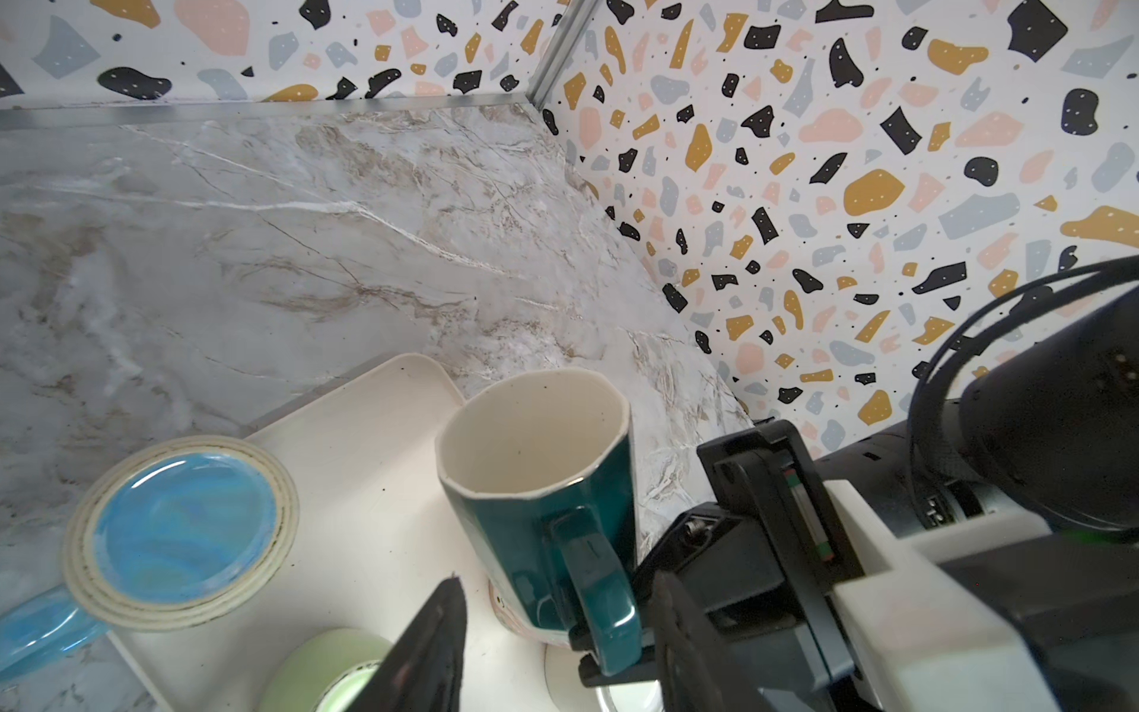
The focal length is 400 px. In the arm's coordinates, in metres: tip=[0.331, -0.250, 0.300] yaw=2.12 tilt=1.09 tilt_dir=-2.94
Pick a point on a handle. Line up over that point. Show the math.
Handle: pixel (595, 567)
Going straight down, the gripper lands at: (355, 619)
Gap right in the picture ≈ 0.027 m
Gap up in the picture ≈ 0.011 m
Picture right, in the arm's axes = (cos(yaw), sin(yaw)) = (cos(2.12), sin(2.12)) = (-0.522, 0.853)
Picture up, in the arm's axes = (-sin(yaw), cos(yaw)) = (-0.853, -0.522)
Move = gap right * picture right + gap up * picture up = 0.027 * (-0.522, 0.853) + 0.011 * (-0.853, -0.522) = (-0.023, 0.017) m
Target = tip + move = (0.331, -0.250) + (-0.023, 0.017) = (0.308, -0.233) m
Distance to move = sqrt((-0.023)^2 + 0.017^2) = 0.029 m
Lined up already (within 0.02 m)? 0.029 >= 0.02, so no
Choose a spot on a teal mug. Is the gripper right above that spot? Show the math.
Teal mug: pixel (551, 552)
Going straight down, the gripper lands at: (355, 619)
Gap right in the picture ≈ 0.023 m
Gap up in the picture ≈ 0.017 m
Picture right, in the arm's axes = (cos(yaw), sin(yaw)) = (cos(2.12), sin(2.12)) = (-0.522, 0.853)
Picture up, in the arm's axes = (-sin(yaw), cos(yaw)) = (-0.853, -0.522)
Move = gap right * picture right + gap up * picture up = 0.023 * (-0.522, 0.853) + 0.017 * (-0.853, -0.522) = (-0.027, 0.011) m
Target = tip + move = (0.331, -0.250) + (-0.027, 0.011) = (0.304, -0.239) m
Distance to move = sqrt((-0.027)^2 + 0.011^2) = 0.029 m
Lined up (within 0.02 m)? 0.029 >= 0.02, so no
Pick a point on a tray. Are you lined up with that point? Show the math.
Tray: pixel (381, 542)
Going straight down, the gripper lands at: (355, 619)
Gap right in the picture ≈ 0.009 m
Gap up in the picture ≈ 0.052 m
Picture right, in the arm's axes = (cos(yaw), sin(yaw)) = (cos(2.12), sin(2.12)) = (-0.522, 0.853)
Picture up, in the arm's axes = (-sin(yaw), cos(yaw)) = (-0.853, -0.522)
Move = gap right * picture right + gap up * picture up = 0.009 * (-0.522, 0.853) + 0.052 * (-0.853, -0.522) = (-0.049, -0.019) m
Target = tip + move = (0.331, -0.250) + (-0.049, -0.019) = (0.282, -0.269) m
Distance to move = sqrt((-0.049)^2 + (-0.019)^2) = 0.053 m
Lined up (within 0.02 m)? 0.053 >= 0.02, so no
